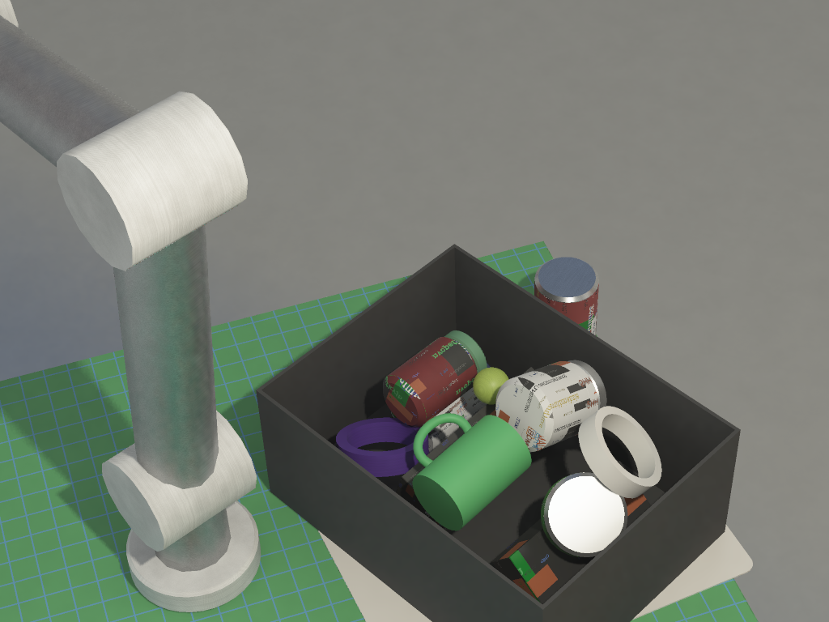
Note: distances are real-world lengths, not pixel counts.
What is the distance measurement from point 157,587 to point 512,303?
0.494 metres

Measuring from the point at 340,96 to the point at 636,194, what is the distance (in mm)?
662

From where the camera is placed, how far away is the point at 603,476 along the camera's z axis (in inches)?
70.74

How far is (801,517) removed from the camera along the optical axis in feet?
9.546

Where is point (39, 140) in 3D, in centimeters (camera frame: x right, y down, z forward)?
(-33.0, -15.0, 157.8)

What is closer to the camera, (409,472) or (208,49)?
(409,472)

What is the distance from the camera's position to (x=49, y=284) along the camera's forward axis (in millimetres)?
3336

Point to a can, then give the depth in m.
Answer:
(582, 515), 1.805 m

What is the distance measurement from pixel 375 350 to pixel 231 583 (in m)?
0.308

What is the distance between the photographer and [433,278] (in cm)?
201.4

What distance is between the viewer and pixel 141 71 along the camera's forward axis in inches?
148.45

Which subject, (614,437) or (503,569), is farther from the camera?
(614,437)

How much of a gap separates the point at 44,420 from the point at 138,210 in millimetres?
718

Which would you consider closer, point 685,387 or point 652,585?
point 652,585

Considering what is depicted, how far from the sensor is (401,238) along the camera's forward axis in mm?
3394

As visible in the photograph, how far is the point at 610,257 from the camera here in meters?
3.342

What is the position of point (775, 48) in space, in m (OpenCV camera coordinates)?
(0.757, -0.548, 3.760)

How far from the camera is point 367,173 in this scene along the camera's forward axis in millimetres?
3525

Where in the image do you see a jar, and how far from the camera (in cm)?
(433,378), 191.6 cm
